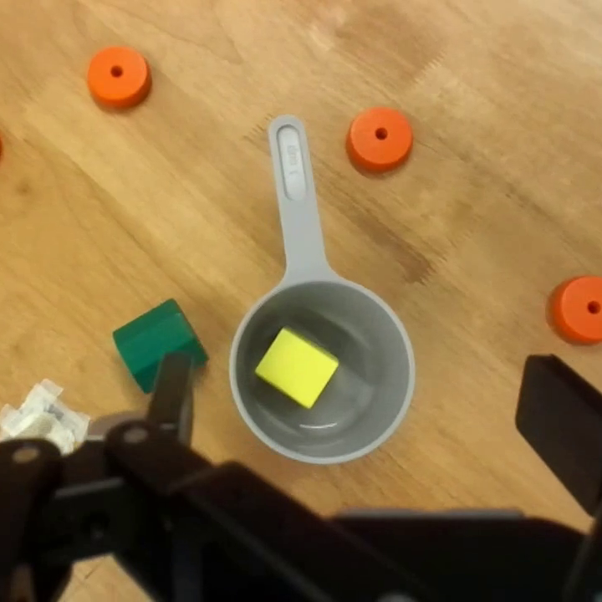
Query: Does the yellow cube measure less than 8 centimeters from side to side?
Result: yep
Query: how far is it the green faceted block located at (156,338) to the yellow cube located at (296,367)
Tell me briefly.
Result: Looks like 7.2 centimeters.
